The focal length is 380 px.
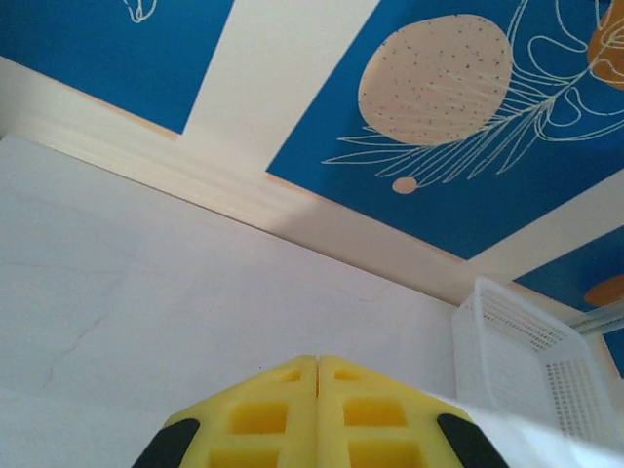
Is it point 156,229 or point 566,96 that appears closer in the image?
point 566,96

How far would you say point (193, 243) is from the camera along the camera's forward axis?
1.905ft

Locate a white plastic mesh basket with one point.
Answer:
(522, 356)

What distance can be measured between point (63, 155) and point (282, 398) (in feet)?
1.99

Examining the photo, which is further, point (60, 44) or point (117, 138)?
point (117, 138)

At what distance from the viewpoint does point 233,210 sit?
24.71 inches

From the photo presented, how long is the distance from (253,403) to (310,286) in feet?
1.92

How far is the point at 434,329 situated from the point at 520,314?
20.3 centimetres

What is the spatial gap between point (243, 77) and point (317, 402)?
1.429ft

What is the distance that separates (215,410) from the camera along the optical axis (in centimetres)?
6.7

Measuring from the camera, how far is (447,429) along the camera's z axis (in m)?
0.06

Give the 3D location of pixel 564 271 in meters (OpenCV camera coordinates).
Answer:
(0.480, 0.073, 0.725)

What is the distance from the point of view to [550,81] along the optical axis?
0.43 metres

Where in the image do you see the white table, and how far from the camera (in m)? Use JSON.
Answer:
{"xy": [146, 263], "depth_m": 0.527}

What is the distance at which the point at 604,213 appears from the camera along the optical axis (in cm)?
59.2

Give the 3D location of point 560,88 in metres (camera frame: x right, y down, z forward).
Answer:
(0.283, -0.166, 0.433)

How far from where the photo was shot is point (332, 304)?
657 millimetres

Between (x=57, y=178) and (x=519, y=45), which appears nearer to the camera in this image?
(x=519, y=45)

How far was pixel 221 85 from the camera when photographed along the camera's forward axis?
45.0cm
